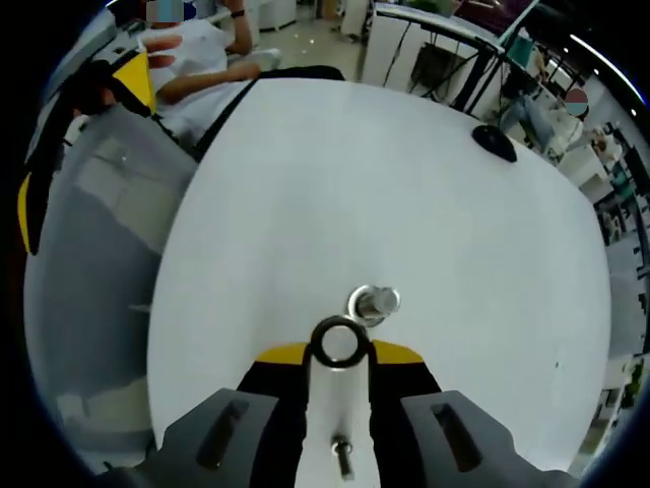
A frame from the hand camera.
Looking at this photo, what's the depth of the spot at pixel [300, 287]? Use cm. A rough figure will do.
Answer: About 19 cm from the camera.
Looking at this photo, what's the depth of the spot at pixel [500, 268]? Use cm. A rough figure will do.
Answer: About 21 cm from the camera.
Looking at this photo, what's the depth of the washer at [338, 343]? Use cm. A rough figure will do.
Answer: About 17 cm from the camera.
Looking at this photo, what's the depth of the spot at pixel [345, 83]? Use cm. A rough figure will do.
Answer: About 31 cm from the camera.
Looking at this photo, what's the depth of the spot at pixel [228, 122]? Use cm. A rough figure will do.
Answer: About 26 cm from the camera.
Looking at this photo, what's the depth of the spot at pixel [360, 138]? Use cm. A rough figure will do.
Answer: About 26 cm from the camera.
